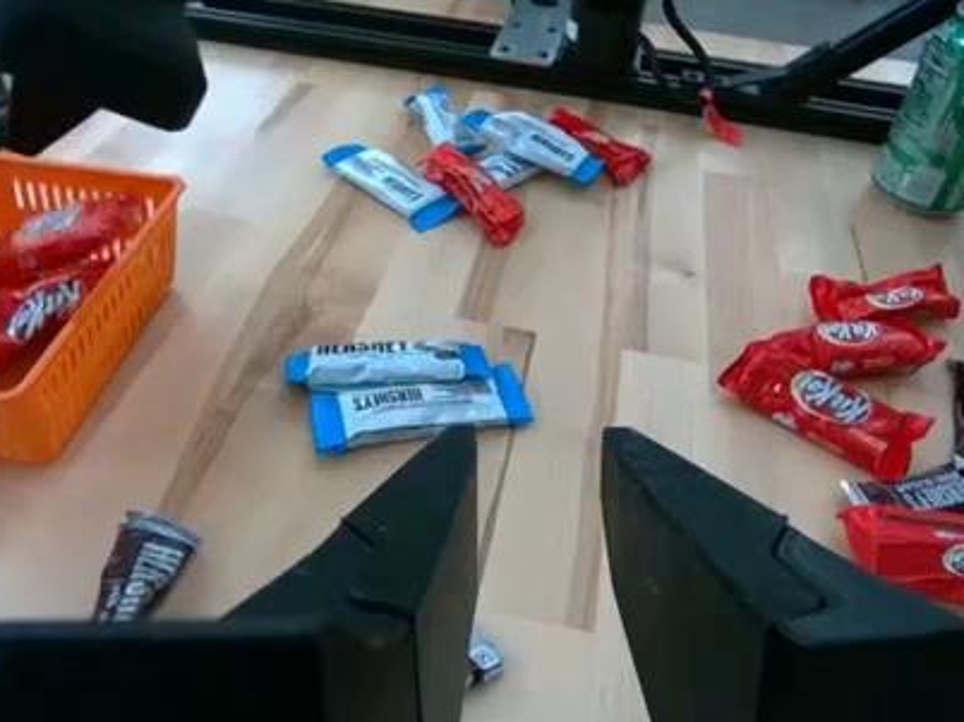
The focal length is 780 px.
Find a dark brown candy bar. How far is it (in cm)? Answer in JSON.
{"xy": [154, 543], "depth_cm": 28.2}
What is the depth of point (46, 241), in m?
0.365
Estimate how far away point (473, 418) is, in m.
0.343
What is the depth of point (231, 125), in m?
0.540
